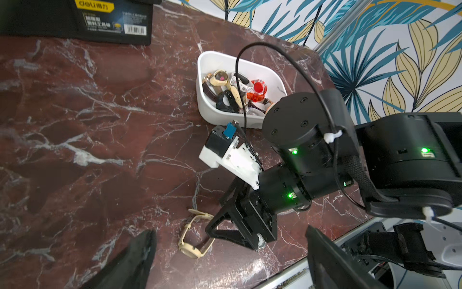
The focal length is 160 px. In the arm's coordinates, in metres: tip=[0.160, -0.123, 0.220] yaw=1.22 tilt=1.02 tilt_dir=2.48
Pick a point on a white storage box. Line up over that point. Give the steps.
White storage box: pixel (207, 110)
Going straight down, the gripper lands at: (172, 234)
Error right in the picture ~ 0.028 m
Error up in the picture ~ 0.211 m
Picture right, in the arm's axes = (cos(yaw), sin(yaw)) = (cos(1.22), sin(1.22)) = (0.344, 0.939)
Picture up, in the arm's axes = (-sin(yaw), cos(yaw)) = (-0.939, 0.344)
Move = error right * picture right + error up * picture up = 0.028 * (0.344, 0.939) + 0.211 * (-0.939, 0.344) = (-0.188, 0.099) m
Goal = tip + move = (0.160, -0.123) + (-0.188, 0.099) = (-0.028, -0.024) m
Length of the move = sqrt((-0.188)**2 + 0.099**2) = 0.212 m
Lined up before moving (within 0.02 m)? 0.212 >= 0.02, so no
